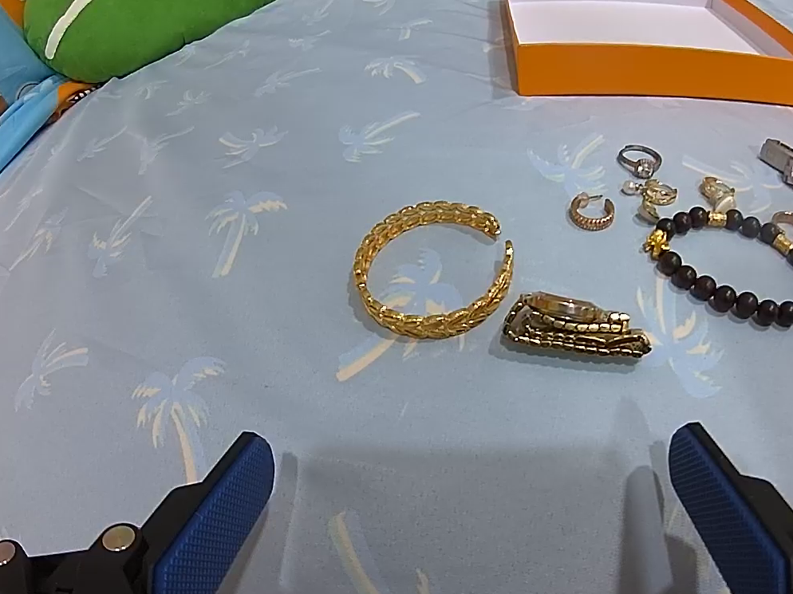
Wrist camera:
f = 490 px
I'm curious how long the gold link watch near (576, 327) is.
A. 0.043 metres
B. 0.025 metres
A.
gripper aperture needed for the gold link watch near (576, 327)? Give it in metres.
0.016 metres
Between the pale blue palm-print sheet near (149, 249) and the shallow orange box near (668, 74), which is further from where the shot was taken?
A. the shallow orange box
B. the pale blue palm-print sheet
A.
